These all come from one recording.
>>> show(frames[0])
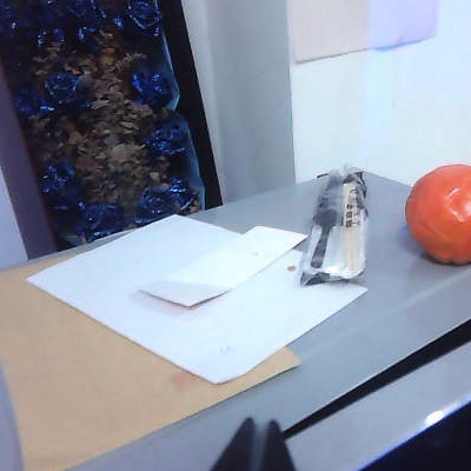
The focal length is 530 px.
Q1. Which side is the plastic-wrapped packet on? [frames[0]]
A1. right

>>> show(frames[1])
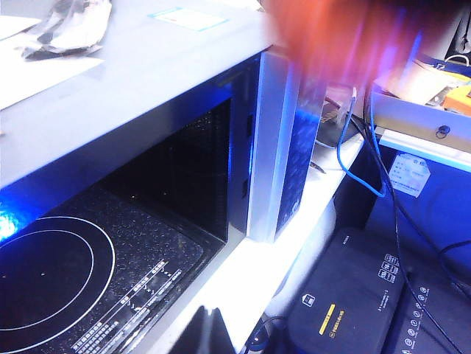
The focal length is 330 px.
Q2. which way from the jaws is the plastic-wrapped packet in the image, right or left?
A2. left

